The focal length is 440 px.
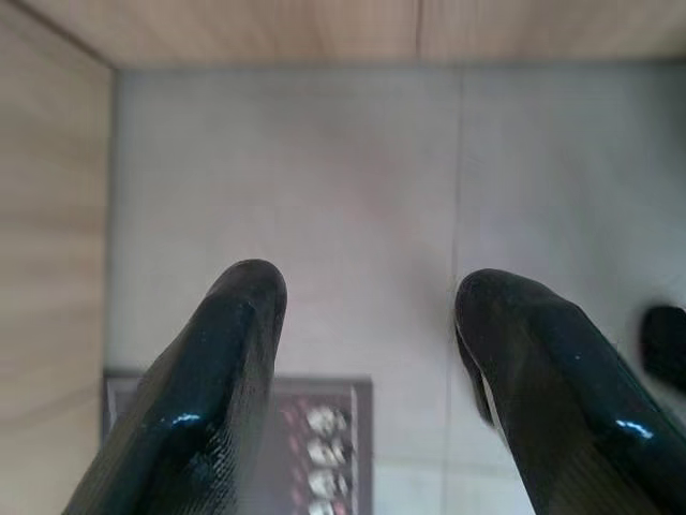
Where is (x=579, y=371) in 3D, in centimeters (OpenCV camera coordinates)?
(3.3, 1.6, 6.1)

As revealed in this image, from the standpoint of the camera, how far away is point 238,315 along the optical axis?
69 millimetres

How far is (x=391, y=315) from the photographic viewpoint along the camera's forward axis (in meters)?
0.659

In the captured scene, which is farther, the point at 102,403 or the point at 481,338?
the point at 102,403

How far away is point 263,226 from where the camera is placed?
70.0cm

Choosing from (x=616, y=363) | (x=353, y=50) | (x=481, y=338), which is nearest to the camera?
(x=616, y=363)

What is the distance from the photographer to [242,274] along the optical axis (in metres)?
0.086

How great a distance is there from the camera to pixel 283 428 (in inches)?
26.38

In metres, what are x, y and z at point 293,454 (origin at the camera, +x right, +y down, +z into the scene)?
(-0.082, 0.304, 0.668)

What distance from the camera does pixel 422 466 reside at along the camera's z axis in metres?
0.648

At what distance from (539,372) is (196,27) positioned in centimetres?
64.2

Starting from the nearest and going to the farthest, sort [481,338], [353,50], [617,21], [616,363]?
[616,363]
[481,338]
[617,21]
[353,50]

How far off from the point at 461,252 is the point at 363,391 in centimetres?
25.6

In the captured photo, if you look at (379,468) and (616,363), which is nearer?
(616,363)

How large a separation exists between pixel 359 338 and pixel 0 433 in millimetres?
455

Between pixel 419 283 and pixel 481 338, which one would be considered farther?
pixel 419 283

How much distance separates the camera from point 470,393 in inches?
25.31

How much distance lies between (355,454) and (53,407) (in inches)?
16.71

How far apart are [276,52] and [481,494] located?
2.365 feet

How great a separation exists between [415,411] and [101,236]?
559 millimetres

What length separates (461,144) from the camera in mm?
664

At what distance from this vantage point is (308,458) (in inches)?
26.20

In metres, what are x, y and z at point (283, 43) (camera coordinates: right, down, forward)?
(-0.089, -0.301, 0.611)
